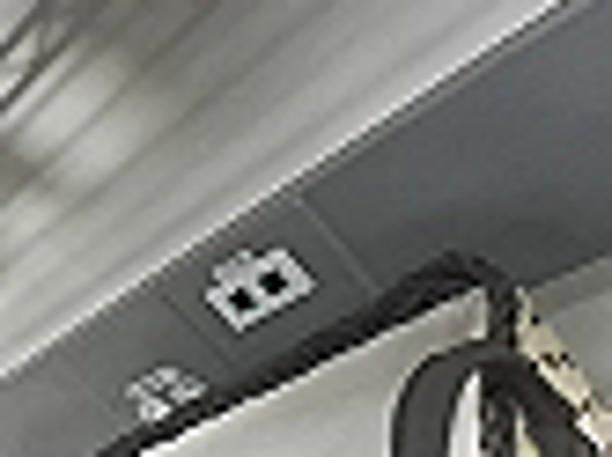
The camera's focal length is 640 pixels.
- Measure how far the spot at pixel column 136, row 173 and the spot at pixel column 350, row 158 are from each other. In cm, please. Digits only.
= 16.9
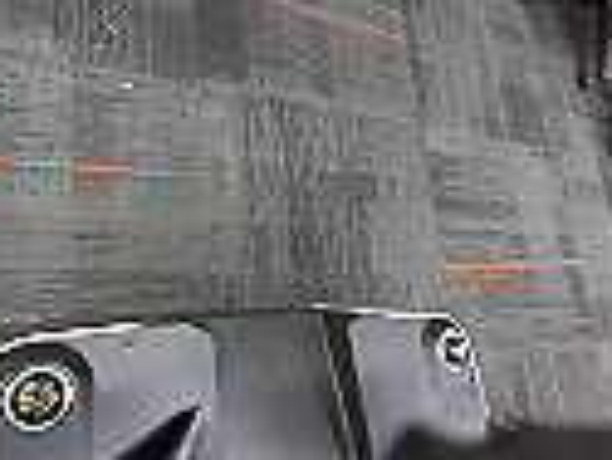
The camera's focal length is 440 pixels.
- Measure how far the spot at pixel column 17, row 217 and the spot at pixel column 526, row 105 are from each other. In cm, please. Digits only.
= 152.1
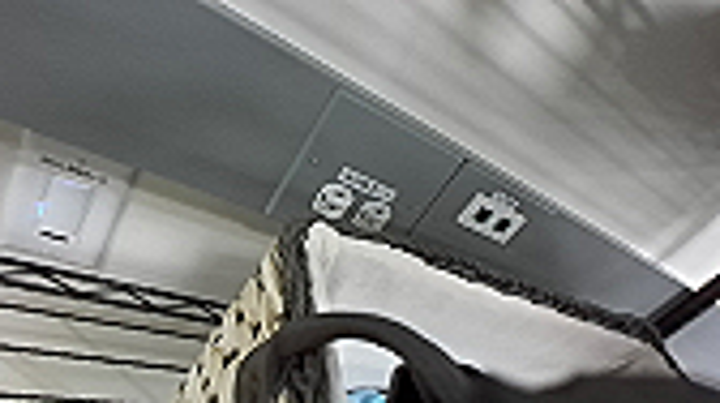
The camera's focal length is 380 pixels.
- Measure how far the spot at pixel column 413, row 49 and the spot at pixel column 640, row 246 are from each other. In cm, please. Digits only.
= 43.7
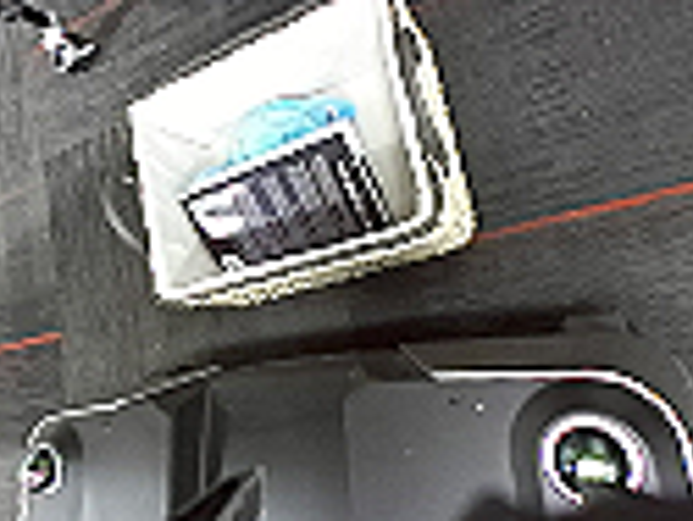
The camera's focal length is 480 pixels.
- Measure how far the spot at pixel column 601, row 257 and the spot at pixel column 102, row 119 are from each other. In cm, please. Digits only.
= 89.2
